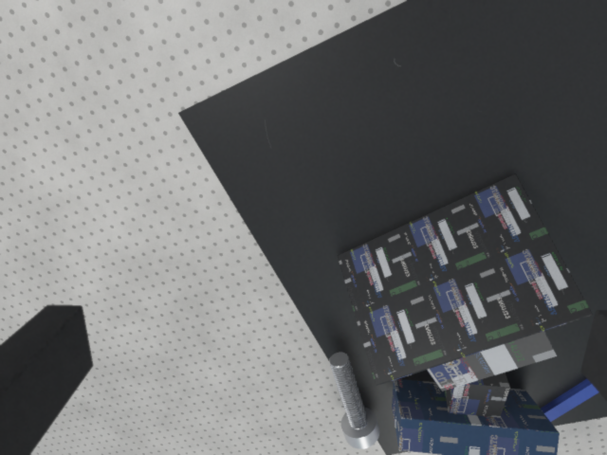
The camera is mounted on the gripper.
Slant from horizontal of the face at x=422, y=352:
53 deg
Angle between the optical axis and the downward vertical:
32 deg
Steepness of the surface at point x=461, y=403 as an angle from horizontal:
0 deg
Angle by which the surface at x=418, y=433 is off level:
24 deg
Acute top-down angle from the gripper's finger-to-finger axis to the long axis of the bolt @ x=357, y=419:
75 deg
